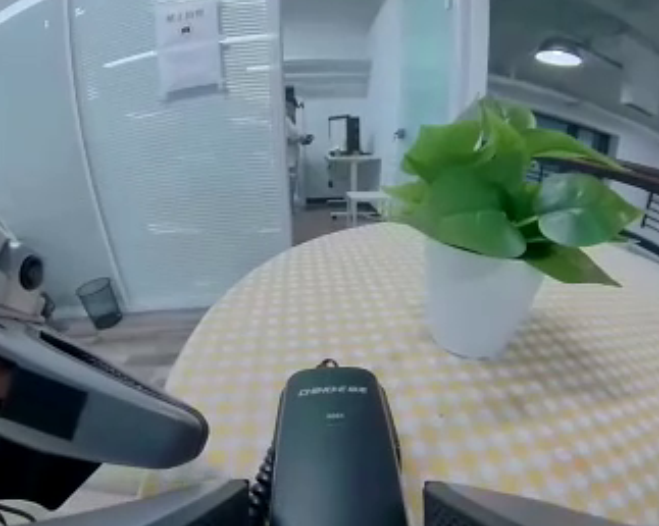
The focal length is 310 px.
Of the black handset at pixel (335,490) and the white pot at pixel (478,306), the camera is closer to the black handset.
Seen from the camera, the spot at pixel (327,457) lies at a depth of 0.10 m.
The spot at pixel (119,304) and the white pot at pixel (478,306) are 2.28 m apart.
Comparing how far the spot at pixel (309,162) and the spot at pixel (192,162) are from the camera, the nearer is the spot at pixel (192,162).
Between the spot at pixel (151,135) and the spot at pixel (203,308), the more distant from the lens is the spot at pixel (203,308).
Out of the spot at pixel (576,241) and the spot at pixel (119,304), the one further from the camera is the spot at pixel (119,304).
